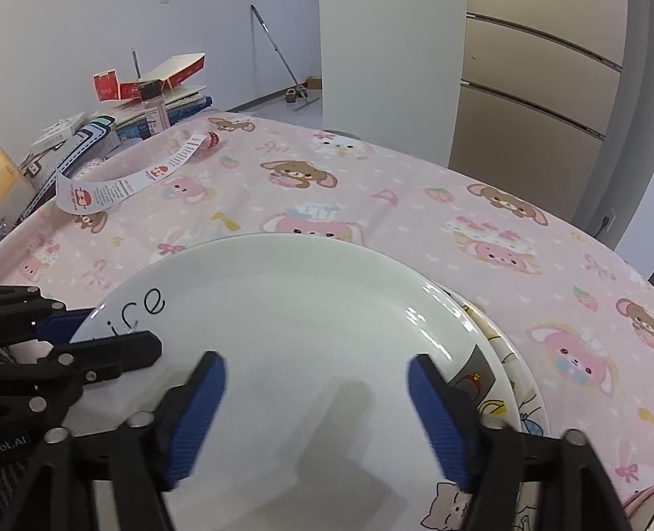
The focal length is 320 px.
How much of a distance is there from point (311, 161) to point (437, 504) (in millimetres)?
346

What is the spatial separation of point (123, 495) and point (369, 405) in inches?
4.62

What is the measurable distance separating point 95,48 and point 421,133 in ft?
7.354

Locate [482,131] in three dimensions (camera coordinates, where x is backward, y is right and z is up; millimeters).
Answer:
(-914, 532, 458)

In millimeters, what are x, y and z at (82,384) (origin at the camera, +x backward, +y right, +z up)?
(-91, -97, -47)

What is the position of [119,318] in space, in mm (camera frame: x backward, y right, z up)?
(-131, -103, -26)

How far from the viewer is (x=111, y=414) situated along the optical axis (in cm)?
10.7

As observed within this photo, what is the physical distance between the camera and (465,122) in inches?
36.84

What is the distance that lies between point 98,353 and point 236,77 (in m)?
3.057

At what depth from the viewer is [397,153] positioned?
0.374 meters

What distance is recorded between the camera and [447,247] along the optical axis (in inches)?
9.91

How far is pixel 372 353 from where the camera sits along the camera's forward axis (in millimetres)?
150

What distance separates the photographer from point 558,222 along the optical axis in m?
0.284

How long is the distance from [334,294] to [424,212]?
164mm

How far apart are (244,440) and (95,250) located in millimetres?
250

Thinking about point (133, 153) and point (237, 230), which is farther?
point (133, 153)

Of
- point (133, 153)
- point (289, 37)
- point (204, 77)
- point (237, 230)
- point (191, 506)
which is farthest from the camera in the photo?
point (289, 37)

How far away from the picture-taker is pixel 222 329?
155 millimetres

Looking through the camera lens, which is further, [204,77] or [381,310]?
[204,77]

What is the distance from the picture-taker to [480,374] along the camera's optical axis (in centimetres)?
11.9

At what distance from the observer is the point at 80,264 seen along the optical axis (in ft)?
0.785

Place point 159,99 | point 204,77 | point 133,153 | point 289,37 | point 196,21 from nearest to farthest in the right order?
point 133,153
point 159,99
point 196,21
point 204,77
point 289,37

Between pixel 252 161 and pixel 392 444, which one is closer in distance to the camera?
pixel 392 444
